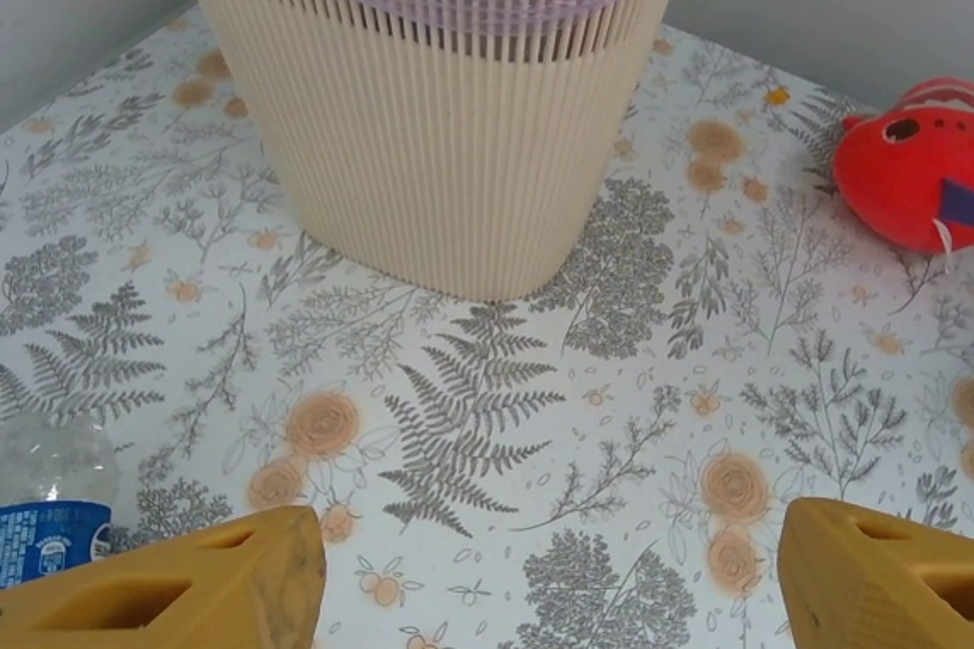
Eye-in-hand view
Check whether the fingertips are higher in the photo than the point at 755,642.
yes
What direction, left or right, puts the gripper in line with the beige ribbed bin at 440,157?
left
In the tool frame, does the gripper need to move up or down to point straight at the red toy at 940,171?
down
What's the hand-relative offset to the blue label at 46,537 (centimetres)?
left: 21.6 cm / down: 14.9 cm / forward: 14.1 cm
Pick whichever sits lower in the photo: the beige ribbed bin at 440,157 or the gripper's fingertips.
the gripper's fingertips
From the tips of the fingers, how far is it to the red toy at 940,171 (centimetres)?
43.2 cm
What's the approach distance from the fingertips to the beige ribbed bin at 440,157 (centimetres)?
24.2 cm
